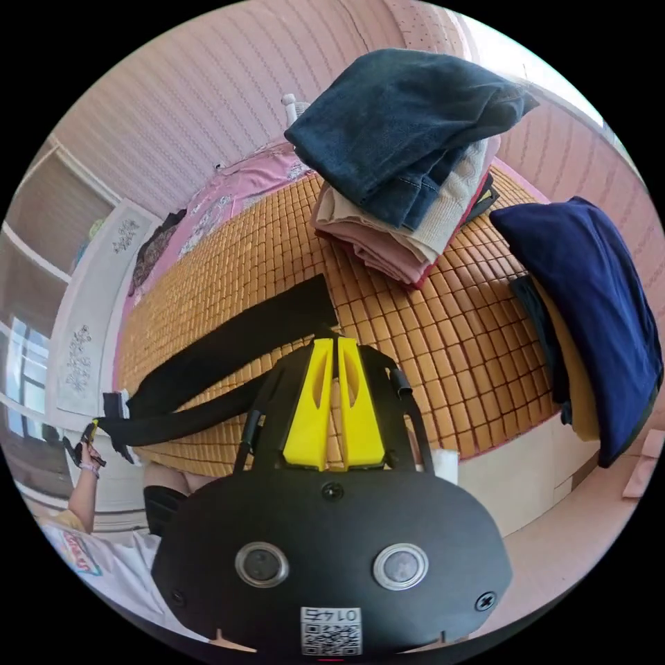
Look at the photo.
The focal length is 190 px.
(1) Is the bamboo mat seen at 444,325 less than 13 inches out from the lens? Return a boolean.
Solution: True
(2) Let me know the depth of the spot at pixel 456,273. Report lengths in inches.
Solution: Approx. 9.6 inches.
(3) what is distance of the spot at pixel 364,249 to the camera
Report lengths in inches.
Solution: Approx. 8.7 inches.
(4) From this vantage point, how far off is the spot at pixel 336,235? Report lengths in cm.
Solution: Approx. 23.9 centimetres.
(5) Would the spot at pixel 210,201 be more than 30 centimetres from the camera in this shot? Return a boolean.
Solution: True
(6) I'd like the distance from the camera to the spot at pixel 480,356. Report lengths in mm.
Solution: Approx. 205 millimetres.
